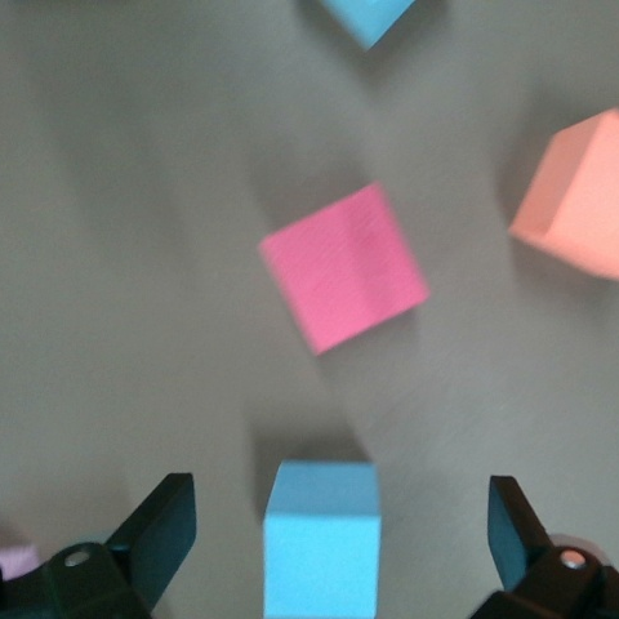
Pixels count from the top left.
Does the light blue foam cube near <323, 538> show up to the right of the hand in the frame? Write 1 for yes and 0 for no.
0
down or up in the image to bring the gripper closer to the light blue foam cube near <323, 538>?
down
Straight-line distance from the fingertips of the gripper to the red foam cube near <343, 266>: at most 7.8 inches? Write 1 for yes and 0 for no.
1
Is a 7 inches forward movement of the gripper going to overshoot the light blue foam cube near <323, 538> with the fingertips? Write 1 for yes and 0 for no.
1
